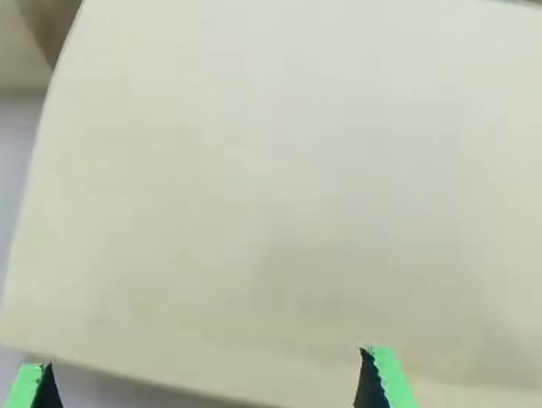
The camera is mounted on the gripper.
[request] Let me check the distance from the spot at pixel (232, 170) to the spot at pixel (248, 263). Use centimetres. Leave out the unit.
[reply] 3.8
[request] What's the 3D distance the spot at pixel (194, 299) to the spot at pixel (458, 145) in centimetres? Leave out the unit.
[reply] 11.8
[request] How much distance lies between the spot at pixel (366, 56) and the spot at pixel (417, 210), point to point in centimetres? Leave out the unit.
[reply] 7.1
